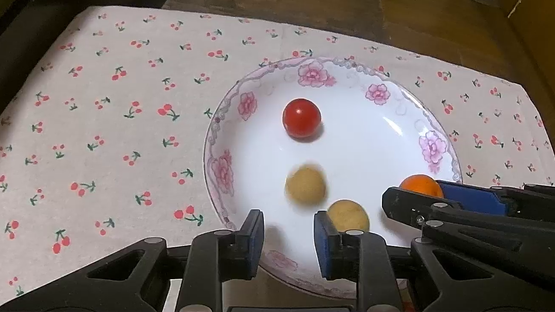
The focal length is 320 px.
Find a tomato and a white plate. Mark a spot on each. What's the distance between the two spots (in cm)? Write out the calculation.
Tomato: pixel (300, 114), depth ≈ 22.7 cm
White plate: pixel (378, 135), depth ≈ 25.8 cm
Offset in the image plane ≈ 6.7 cm
Depth offset = 25.8 - 22.7 = 3.1 cm
Distance = √(offset in the image plane² + depth offset²) = √(6.7² + 3.1²) = 7.4 cm
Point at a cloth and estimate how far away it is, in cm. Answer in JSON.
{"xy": [90, 166], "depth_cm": 20.1}
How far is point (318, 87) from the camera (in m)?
0.263
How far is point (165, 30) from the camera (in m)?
0.290
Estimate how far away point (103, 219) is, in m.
0.184
